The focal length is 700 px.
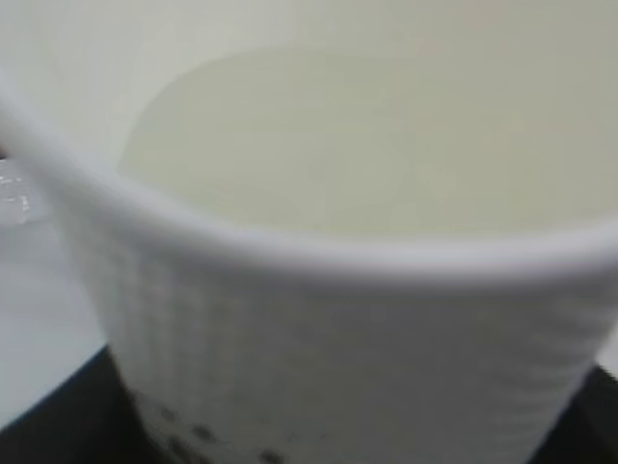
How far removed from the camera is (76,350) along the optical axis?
23.7cm

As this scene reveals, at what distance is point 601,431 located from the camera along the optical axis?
77 mm

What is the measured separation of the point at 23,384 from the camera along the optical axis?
226 mm

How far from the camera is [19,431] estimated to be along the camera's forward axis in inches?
3.12

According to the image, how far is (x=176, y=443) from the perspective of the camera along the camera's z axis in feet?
0.271

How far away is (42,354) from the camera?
234 mm

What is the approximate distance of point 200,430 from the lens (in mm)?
75

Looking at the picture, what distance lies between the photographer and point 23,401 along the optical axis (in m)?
0.222

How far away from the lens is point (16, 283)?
253 millimetres
